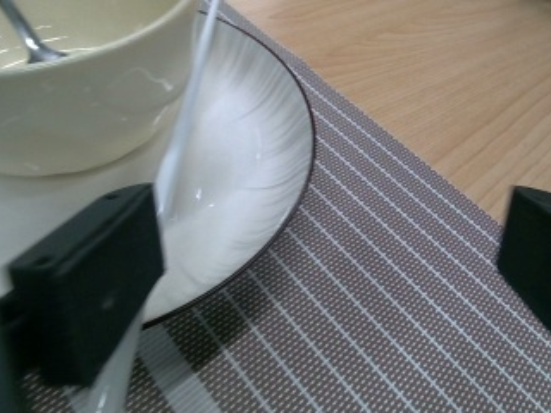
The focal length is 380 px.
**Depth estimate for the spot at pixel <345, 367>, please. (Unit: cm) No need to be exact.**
13 cm

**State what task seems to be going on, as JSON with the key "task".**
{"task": "handling tableware on a placemat"}

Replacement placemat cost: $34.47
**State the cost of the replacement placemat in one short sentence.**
The replacement placemat costs $34.47.

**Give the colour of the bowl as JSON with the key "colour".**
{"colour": "cream"}

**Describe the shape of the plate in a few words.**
Round, with a curved rim

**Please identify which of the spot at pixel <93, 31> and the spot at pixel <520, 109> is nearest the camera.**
the spot at pixel <93, 31>

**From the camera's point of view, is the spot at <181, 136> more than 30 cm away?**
no

